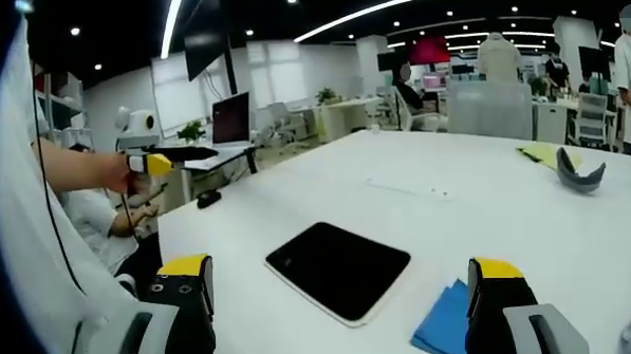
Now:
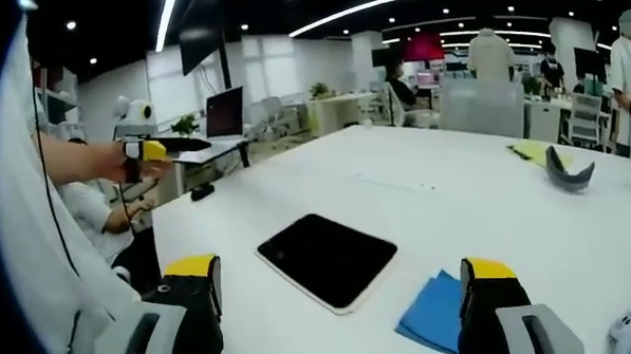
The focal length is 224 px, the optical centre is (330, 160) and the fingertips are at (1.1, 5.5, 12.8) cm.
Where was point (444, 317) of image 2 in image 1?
[459, 328]
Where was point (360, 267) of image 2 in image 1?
[372, 278]
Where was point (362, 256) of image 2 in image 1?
[373, 266]
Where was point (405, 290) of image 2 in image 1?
[417, 300]
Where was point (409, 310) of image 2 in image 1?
[424, 321]
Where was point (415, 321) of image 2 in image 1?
[431, 333]
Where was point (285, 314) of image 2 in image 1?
[295, 326]
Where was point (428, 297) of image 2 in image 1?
[443, 307]
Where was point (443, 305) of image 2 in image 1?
[457, 315]
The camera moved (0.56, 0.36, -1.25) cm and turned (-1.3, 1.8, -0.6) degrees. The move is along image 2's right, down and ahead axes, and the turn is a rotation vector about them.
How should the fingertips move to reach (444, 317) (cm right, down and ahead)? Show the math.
In image 1: (459, 328)
Lens distortion: too large to triangulate
Depth ≈ 19.3 cm
Right of the camera ≈ 13.7 cm
Down from the camera ≈ 18.9 cm
From the fingertips = (right, down, depth) - fingertips = (13.7, 18.9, 19.3) - (1.1, 5.5, 12.8) = (12.6, 13.4, 6.5) cm
Between the fingers? no
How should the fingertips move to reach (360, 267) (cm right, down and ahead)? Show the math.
In image 1: (372, 278)
Lens distortion: too large to triangulate
Depth ≈ 32.1 cm
Right of the camera ≈ 4.8 cm
Down from the camera ≈ 16.9 cm
From the fingertips = (right, down, depth) - fingertips = (4.8, 16.9, 32.1) - (1.1, 5.5, 12.8) = (3.7, 11.4, 19.3) cm
Between the fingers? no
